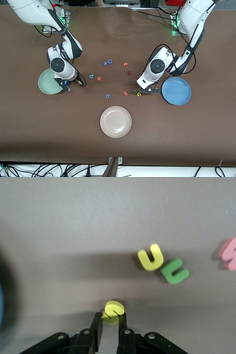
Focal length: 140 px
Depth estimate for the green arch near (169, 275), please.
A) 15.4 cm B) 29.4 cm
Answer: A
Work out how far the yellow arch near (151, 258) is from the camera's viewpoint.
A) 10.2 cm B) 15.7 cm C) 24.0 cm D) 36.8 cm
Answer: B
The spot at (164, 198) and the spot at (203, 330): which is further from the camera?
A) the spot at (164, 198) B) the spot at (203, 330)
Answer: B
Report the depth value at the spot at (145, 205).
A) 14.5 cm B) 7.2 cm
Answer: A
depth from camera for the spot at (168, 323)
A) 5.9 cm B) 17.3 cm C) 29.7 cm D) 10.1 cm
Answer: B
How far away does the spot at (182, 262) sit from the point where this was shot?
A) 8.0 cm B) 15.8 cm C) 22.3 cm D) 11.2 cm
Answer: B
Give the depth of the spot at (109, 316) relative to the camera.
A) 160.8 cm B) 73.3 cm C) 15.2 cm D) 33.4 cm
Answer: C
